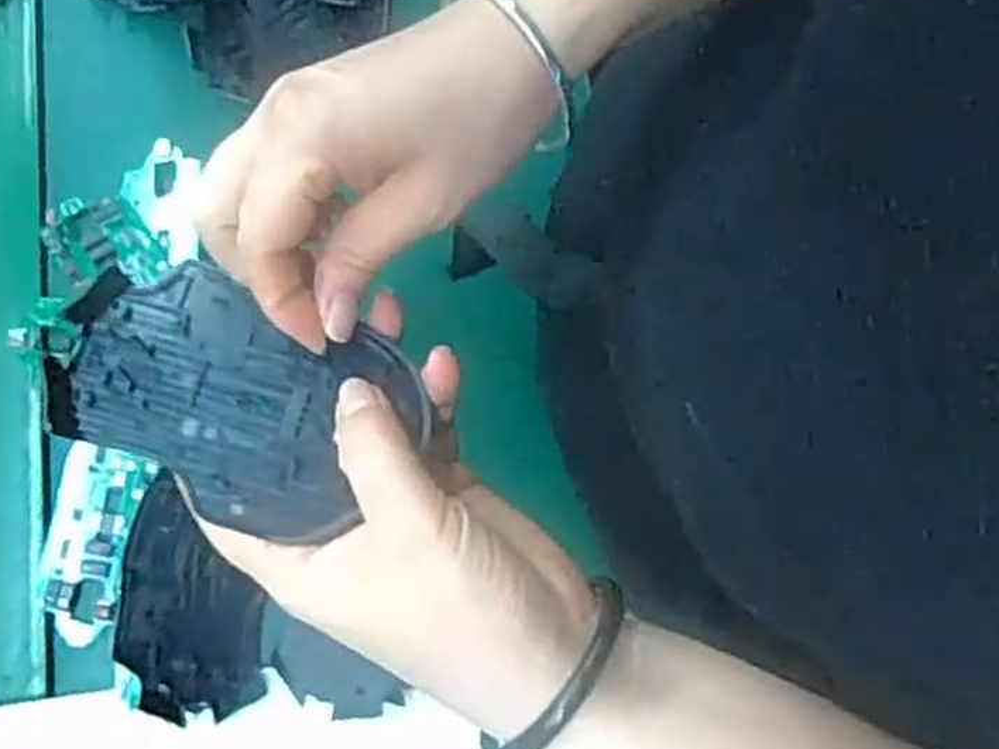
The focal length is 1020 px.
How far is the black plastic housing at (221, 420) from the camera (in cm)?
31.9
